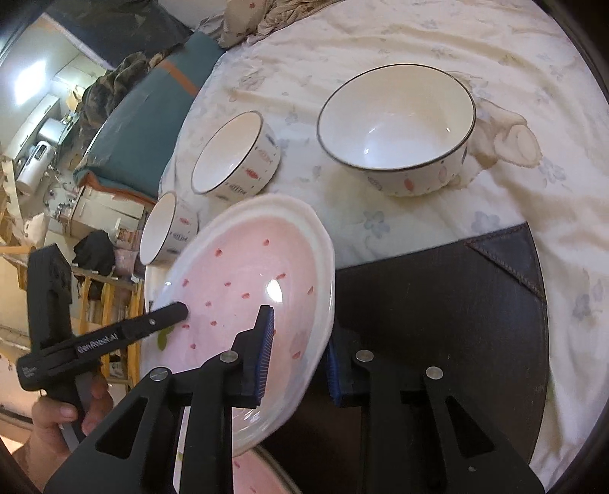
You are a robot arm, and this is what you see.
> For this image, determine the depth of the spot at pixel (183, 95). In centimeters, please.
~54.4 cm
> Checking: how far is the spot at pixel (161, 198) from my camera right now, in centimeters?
~31.3 cm
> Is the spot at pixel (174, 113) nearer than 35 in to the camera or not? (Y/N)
Y
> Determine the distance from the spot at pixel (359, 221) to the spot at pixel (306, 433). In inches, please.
~6.6 in
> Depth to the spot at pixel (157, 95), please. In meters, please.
~0.457 m
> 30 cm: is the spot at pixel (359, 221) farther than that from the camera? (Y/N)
N
